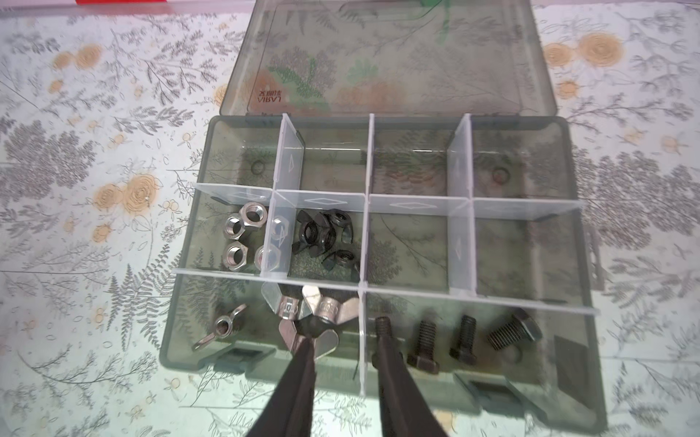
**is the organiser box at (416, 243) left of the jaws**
no

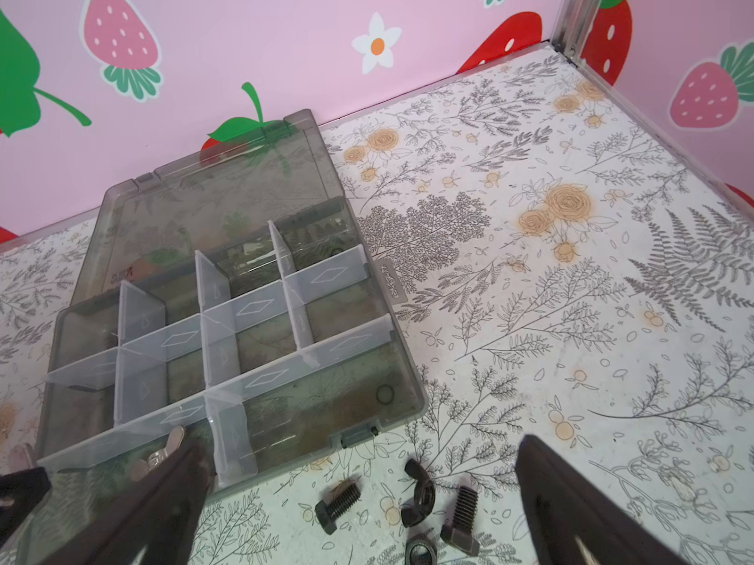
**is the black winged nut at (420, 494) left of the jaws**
no

